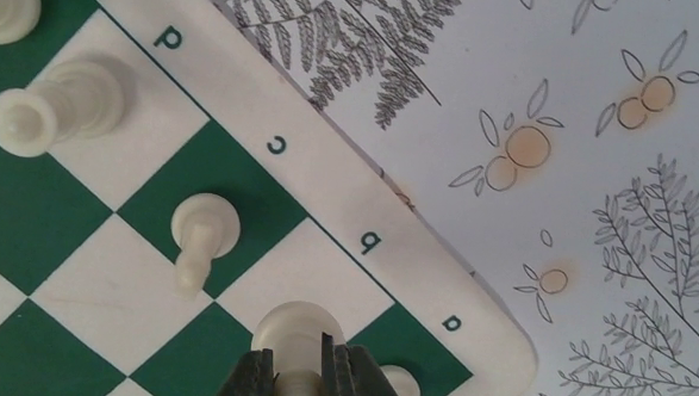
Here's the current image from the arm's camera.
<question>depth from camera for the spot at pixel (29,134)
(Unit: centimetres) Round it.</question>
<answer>About 9 centimetres.</answer>
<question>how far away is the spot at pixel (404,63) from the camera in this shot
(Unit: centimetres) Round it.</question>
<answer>About 13 centimetres.</answer>
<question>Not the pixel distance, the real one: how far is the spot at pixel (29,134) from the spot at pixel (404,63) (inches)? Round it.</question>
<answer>About 3 inches.</answer>
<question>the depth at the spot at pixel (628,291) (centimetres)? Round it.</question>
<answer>About 16 centimetres.</answer>
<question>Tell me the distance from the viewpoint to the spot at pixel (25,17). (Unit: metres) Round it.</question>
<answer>About 0.11 metres.</answer>
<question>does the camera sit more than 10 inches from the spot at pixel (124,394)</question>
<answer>No.</answer>
